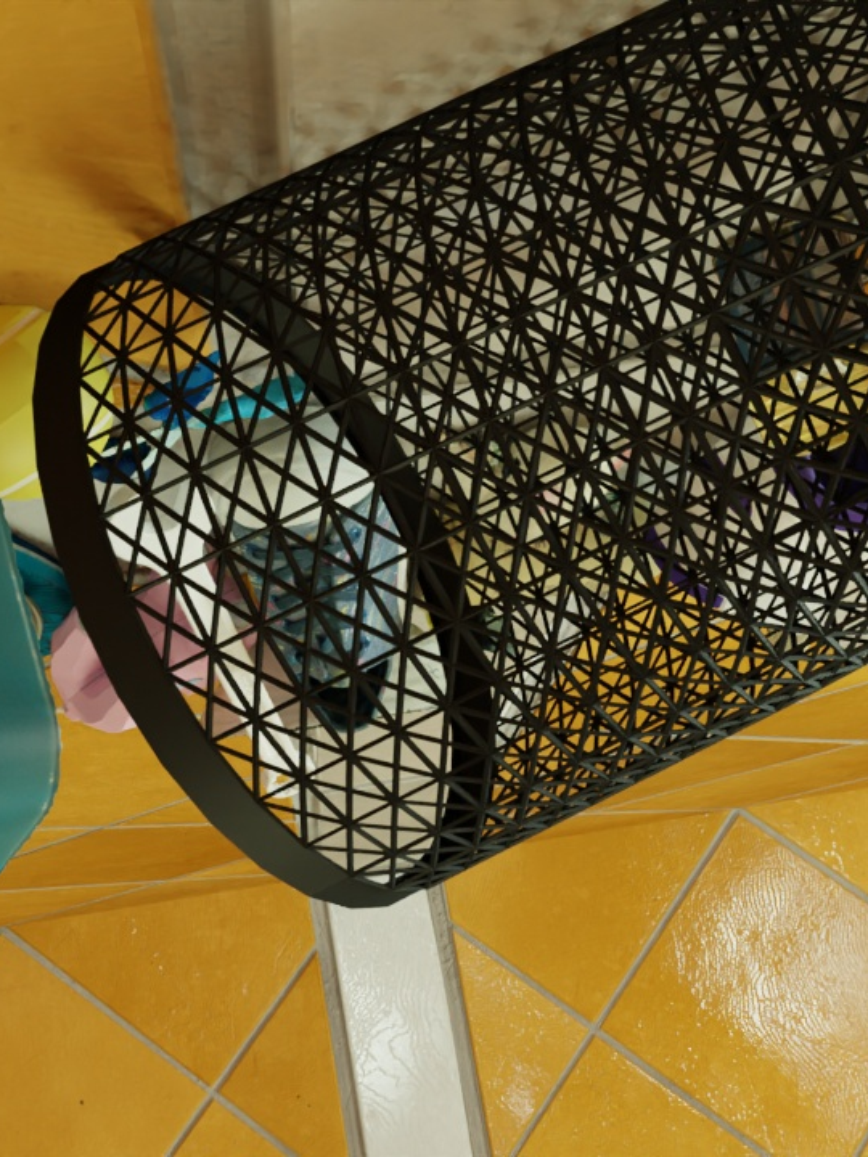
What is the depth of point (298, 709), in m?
0.841
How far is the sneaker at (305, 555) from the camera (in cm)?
69.8
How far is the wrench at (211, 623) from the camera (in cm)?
70.7
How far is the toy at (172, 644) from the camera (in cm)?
78.4
